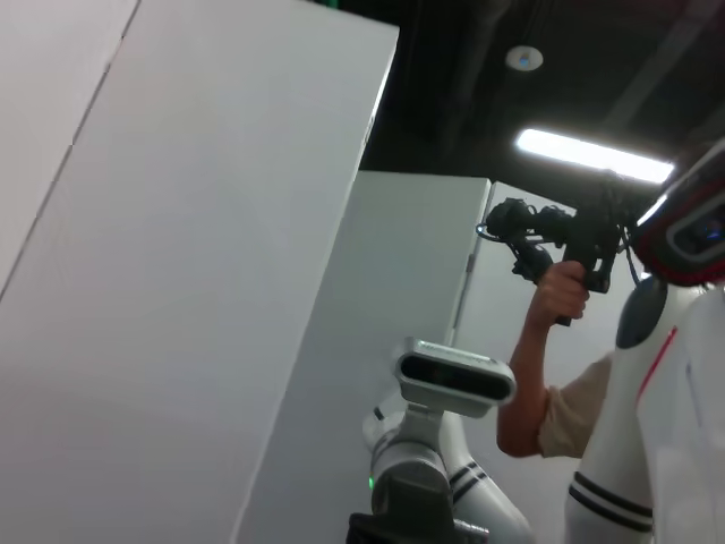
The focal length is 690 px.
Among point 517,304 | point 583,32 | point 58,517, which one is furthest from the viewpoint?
point 583,32

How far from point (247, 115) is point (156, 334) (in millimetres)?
349

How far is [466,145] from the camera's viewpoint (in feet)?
20.16

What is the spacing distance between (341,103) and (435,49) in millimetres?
3847

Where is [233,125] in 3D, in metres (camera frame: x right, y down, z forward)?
(-0.178, -0.221, 1.019)

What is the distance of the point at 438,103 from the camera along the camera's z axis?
214.90 inches

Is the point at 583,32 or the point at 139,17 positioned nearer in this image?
the point at 139,17

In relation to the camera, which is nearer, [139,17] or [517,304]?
[139,17]

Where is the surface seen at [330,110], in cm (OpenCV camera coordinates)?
(-3.8, -25.0, 104.9)

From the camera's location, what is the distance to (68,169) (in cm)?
95.5

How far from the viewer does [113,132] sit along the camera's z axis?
983mm

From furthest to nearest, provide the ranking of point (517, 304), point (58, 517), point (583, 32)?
1. point (583, 32)
2. point (517, 304)
3. point (58, 517)

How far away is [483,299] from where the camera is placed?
1562 mm

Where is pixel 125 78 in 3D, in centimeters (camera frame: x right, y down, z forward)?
(-33.4, -28.6, 101.1)

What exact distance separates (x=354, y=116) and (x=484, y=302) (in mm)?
660

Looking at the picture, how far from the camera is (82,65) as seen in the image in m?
0.94

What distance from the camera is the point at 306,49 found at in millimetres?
1073

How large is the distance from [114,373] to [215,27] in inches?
21.29

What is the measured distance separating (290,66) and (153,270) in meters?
0.38

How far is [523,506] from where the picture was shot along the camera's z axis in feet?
4.68

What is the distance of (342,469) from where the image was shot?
149.9cm

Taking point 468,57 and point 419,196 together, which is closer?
point 419,196

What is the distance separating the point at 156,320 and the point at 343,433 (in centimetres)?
70.4
